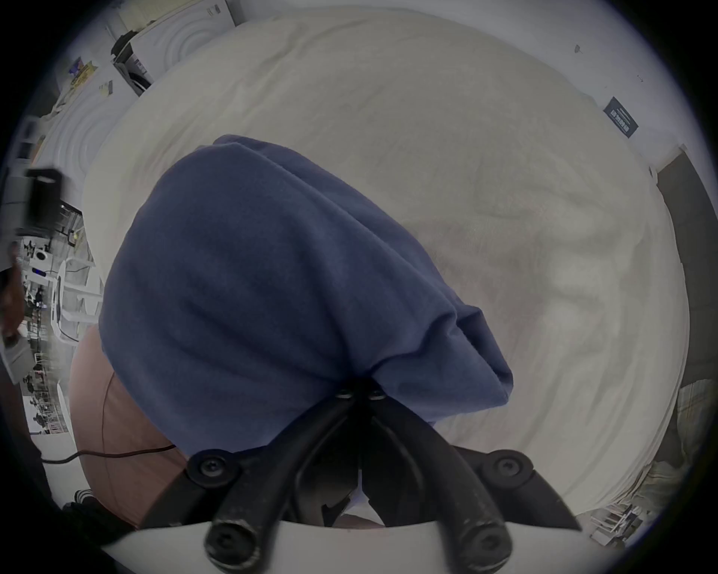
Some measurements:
> What's the range from the camera to the surface at column 484, row 222, in inches? Round it.
4
> Range to the surface at column 357, row 170, in inches? Round it.
5
> How far does the surface at column 537, row 200 lie from the point of view of this shot, in inches? Round it.
4
> Who is nearer to the camera, the surface at column 230, row 137 or the surface at column 276, row 296?
surface at column 276, row 296
> Give me the range from the camera to the surface at column 268, row 234. I need it in inches. Round it.
4
> what is distance between the surface at column 268, row 234 and the surface at column 537, row 200
I need it in inches. Round it.
7
